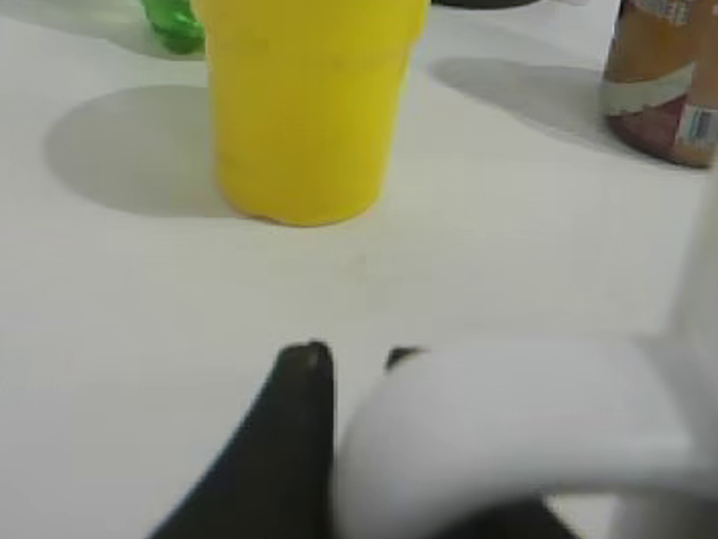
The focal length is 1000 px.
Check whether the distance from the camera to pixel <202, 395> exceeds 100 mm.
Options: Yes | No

Yes

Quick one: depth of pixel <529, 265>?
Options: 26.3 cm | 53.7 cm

26.3 cm

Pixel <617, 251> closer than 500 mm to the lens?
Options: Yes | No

Yes

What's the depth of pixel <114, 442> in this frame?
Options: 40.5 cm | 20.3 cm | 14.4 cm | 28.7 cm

20.3 cm

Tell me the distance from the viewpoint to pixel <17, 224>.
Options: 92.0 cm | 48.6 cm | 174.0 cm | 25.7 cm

25.7 cm

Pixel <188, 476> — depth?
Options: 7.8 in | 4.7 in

7.8 in

